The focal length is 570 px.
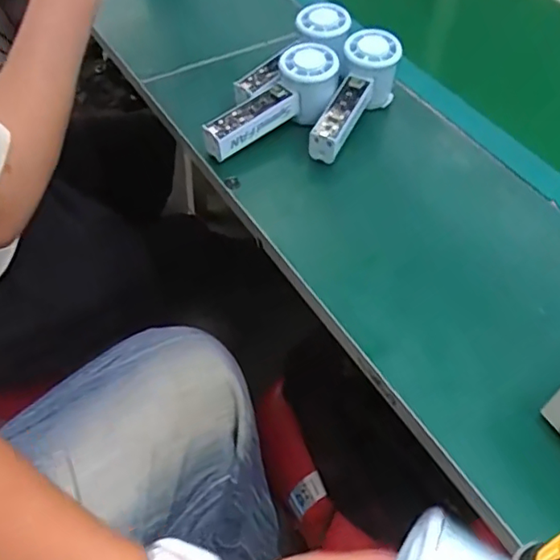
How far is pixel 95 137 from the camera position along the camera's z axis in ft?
2.69

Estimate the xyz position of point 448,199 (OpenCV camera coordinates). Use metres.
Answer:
(0.182, -0.087, 0.611)

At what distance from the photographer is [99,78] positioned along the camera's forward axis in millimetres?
1851

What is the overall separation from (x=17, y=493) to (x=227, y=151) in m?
0.34

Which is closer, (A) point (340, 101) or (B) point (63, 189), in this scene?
(A) point (340, 101)

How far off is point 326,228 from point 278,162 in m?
0.09

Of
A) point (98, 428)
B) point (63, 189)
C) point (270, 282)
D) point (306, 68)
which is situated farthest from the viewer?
point (270, 282)

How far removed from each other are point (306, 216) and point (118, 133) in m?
0.43

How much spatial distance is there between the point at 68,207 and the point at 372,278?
0.41m

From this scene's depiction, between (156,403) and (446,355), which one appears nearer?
(156,403)

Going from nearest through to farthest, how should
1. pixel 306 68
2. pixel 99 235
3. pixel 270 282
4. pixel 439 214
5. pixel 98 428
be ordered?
1. pixel 98 428
2. pixel 306 68
3. pixel 439 214
4. pixel 99 235
5. pixel 270 282

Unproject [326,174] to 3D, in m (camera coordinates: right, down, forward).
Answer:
(0.047, -0.107, 0.574)

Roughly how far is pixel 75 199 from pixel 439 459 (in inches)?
21.87

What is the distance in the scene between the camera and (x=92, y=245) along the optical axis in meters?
0.82

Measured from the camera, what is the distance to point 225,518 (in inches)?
21.64

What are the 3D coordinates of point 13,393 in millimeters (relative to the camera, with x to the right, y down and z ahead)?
(-308, 131, 655)

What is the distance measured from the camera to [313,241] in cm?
58.3

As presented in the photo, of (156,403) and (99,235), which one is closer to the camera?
(156,403)

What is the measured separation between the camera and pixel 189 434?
0.50 meters

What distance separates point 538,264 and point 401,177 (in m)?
0.18

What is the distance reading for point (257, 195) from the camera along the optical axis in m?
0.55

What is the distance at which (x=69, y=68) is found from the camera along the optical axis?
0.56 metres

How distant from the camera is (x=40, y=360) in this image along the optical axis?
0.66m
